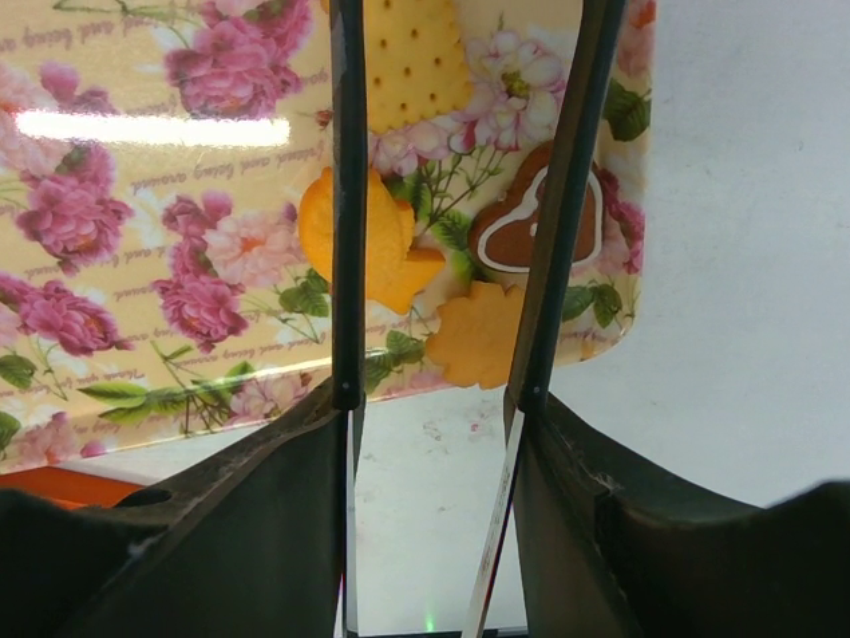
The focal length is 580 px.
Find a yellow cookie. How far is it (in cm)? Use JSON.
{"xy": [475, 337], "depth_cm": 21.6}
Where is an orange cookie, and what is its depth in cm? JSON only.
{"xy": [386, 241], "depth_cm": 18.5}
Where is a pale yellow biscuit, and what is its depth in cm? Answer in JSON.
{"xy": [415, 55], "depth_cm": 15.7}
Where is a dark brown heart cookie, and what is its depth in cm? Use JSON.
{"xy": [512, 244], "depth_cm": 19.8}
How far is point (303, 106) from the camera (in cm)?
17.0
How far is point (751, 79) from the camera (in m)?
0.185
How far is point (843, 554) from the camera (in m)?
0.032
